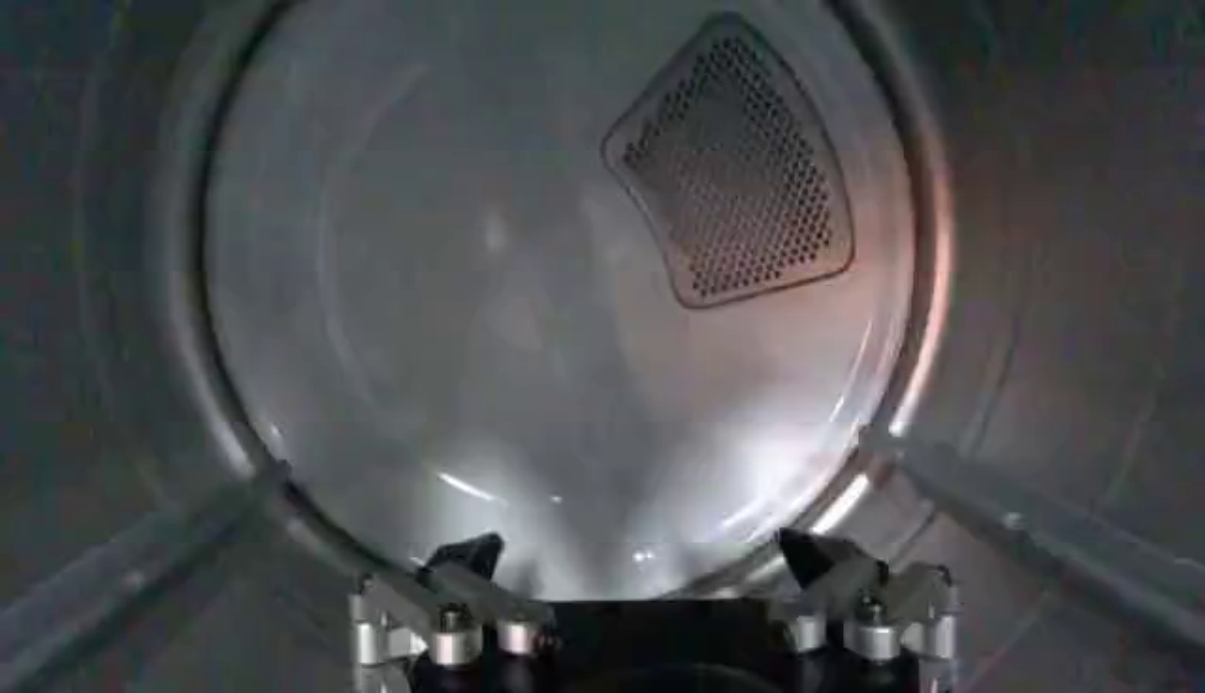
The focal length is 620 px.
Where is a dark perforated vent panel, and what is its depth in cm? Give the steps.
Position in the image: (731, 164)
Edge pixels: (669, 61), (790, 285)
Size in pixels = √((790 − 669)² + (285 − 61)²) = 255 px
Physical size ≈ 21.6 cm
Distance = focal length × physical size ÷ size in pixels = 620 × 21.6 ÷ 255 = 52.5 cm
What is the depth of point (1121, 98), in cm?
35.1
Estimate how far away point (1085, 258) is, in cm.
39.4
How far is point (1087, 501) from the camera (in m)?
0.384
